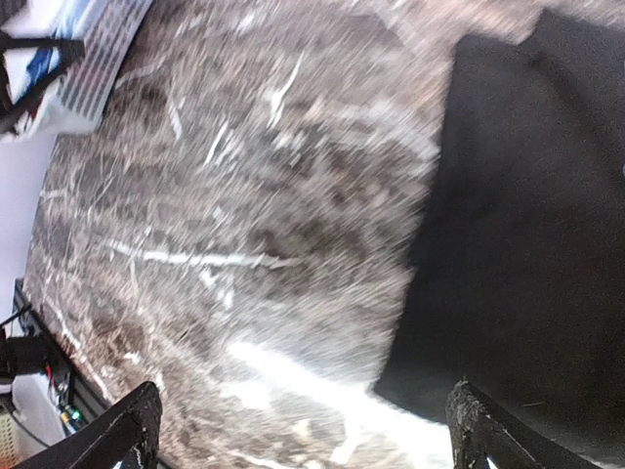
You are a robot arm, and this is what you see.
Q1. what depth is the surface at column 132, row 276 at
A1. 320 millimetres

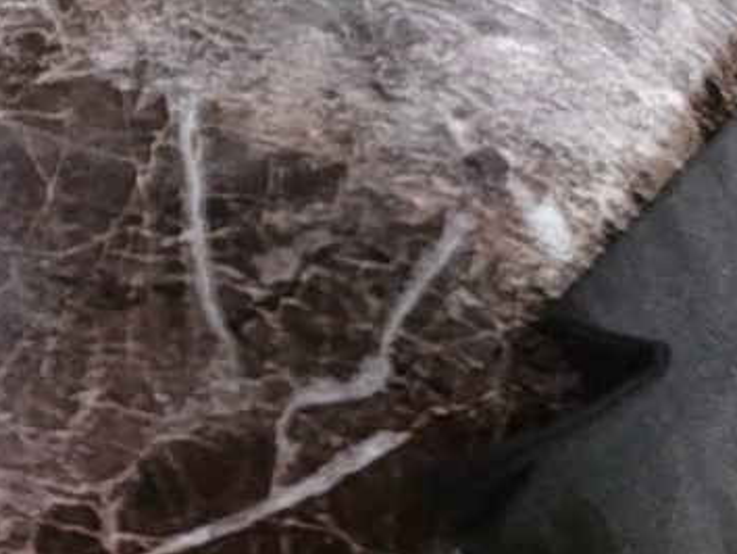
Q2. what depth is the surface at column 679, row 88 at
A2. 121 millimetres

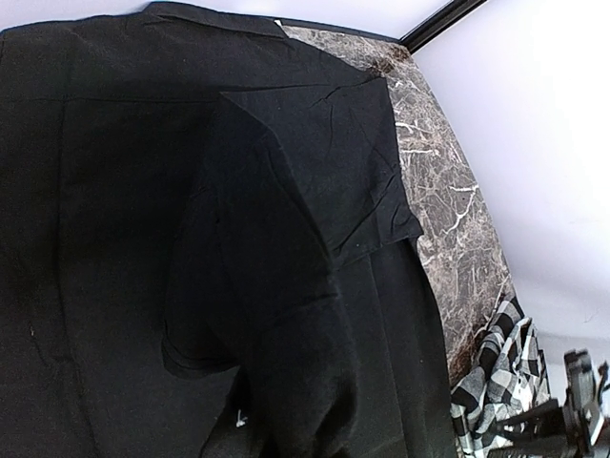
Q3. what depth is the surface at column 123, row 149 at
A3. 214 millimetres

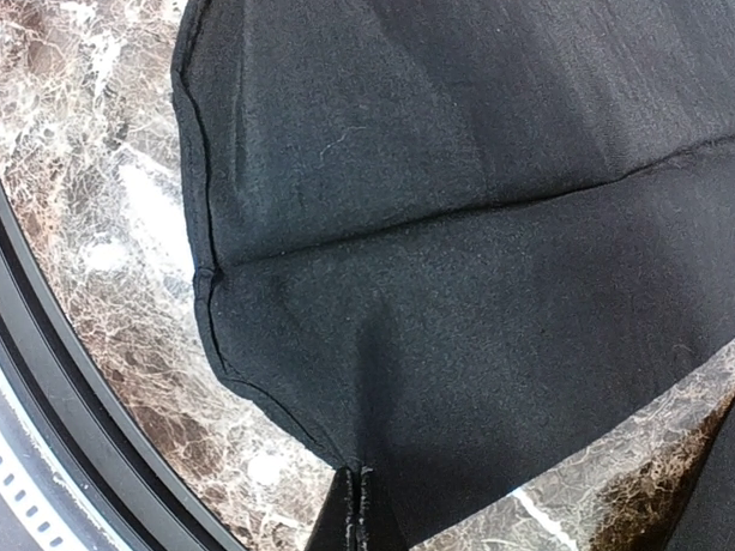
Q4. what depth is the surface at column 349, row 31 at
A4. 141 millimetres

